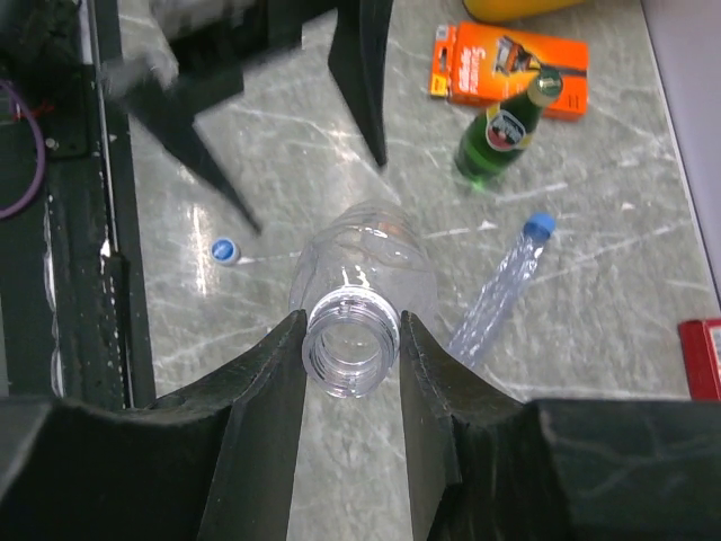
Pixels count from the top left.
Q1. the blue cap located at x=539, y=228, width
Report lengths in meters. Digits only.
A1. 0.032

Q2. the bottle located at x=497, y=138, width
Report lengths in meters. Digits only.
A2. 0.055

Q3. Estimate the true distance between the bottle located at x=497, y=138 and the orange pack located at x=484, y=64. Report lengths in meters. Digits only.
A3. 0.166

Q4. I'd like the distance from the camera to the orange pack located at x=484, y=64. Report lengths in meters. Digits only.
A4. 0.564

